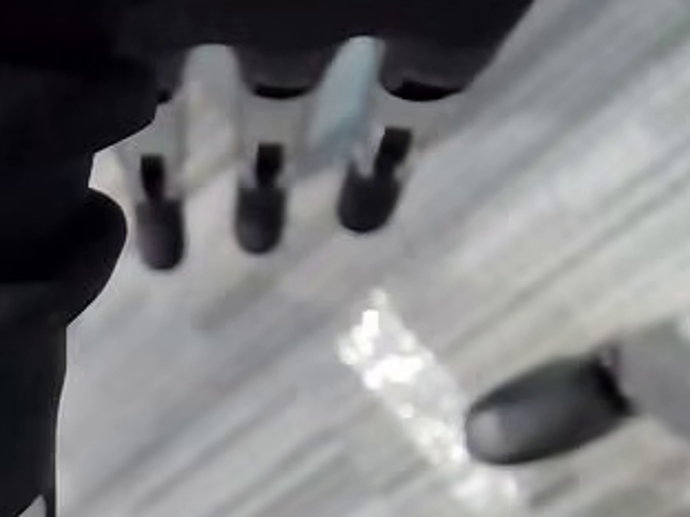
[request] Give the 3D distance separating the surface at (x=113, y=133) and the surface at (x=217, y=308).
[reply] approximately 61.9cm
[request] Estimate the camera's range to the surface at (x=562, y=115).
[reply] approximately 63.4cm
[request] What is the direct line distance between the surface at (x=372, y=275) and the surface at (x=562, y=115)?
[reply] approximately 20.6cm
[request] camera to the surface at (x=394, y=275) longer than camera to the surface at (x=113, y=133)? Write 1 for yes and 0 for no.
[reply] 1
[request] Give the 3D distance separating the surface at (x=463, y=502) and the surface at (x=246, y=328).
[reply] approximately 25.3cm
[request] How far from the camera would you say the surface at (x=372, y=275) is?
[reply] approximately 64.3cm
